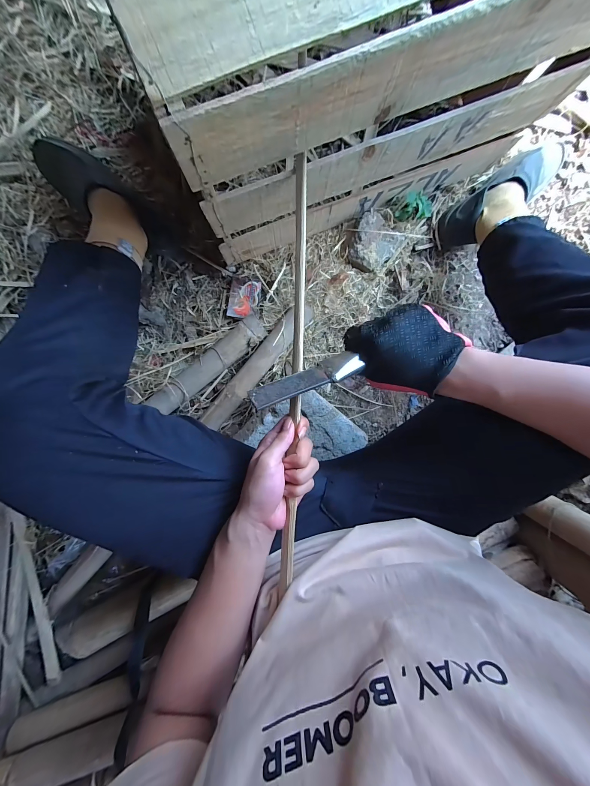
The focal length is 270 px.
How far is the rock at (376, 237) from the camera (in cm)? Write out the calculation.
Edge pixels: (388, 224), (352, 265)
True size ≈ 11.2 cm
Apparent size = √((388 − 352)² + (265 − 224)²) = 55 px
Distance = focal length × true size / apparent size = 270 × 11.2 / 55 = 55.0 cm
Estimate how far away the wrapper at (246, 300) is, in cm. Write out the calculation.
Edge pixels: (248, 277), (241, 319)
True size ≈ 9.0 cm
Apparent size = √((248 − 241)² + (319 − 277)²) = 43 px
Distance = focal length × true size / apparent size = 270 × 9.0 / 43 = 56.5 cm
